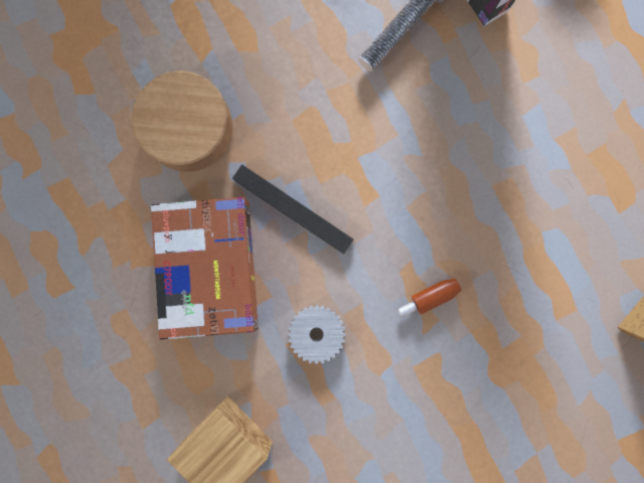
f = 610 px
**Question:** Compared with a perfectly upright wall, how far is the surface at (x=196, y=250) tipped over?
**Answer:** approx. 90 degrees

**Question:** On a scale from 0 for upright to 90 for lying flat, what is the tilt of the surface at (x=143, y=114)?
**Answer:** approx. 90 degrees

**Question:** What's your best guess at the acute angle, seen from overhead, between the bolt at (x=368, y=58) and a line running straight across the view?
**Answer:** approx. 49 degrees

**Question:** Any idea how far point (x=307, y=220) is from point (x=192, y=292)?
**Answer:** approx. 3.1 in

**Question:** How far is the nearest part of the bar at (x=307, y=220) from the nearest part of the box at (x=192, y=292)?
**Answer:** approx. 0.2 in

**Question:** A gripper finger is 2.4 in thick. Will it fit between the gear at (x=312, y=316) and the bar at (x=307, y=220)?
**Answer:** no

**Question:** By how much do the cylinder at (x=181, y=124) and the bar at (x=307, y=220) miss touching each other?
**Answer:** approx. 0.5 in

